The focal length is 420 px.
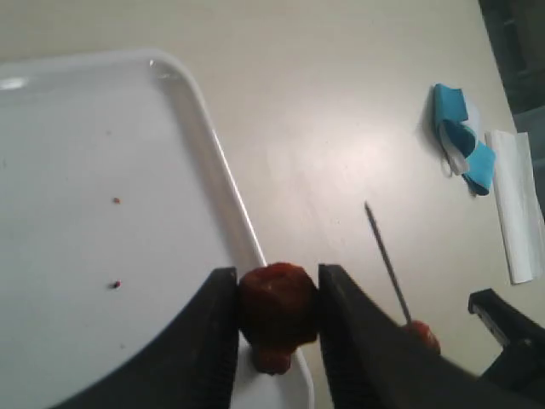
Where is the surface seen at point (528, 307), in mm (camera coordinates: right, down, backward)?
(391, 185, -644)

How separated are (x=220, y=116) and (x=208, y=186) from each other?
53 mm

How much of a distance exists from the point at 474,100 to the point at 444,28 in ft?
0.395

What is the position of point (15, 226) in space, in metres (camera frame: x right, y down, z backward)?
(-0.113, 0.018, -0.188)

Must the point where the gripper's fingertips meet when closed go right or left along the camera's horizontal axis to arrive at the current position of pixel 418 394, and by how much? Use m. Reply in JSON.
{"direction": "right", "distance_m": 0.019}

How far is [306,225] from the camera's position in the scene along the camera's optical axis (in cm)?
32.8

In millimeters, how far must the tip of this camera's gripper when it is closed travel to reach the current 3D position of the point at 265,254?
173

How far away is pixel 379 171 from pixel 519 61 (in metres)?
3.256

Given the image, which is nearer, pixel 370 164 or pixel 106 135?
pixel 106 135

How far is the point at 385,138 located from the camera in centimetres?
43.9

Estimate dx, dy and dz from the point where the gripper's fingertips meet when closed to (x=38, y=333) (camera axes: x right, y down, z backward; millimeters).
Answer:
(-104, 33, -67)

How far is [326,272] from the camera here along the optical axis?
0.110 meters

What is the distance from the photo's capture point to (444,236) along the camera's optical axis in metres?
0.494

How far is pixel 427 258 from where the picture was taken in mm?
455

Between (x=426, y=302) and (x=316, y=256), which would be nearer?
(x=316, y=256)

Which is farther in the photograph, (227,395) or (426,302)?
(426,302)

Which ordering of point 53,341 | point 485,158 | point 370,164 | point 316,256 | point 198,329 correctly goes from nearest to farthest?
point 198,329 → point 53,341 → point 316,256 → point 370,164 → point 485,158

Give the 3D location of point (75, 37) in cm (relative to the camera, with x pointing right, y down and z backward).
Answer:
(-10.4, -7.8, -22.5)

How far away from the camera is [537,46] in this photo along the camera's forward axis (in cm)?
299.8

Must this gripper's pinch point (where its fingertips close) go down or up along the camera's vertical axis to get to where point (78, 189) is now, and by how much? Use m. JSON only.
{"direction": "up", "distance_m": 0.030}

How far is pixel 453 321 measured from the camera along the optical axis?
0.465m

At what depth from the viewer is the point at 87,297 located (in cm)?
20.3

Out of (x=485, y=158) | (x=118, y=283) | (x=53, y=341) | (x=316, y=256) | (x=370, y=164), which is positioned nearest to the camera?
(x=53, y=341)

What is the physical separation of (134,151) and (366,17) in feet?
1.074

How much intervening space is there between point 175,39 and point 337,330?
232 mm

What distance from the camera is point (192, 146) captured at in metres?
0.262

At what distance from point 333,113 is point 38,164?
0.253 m
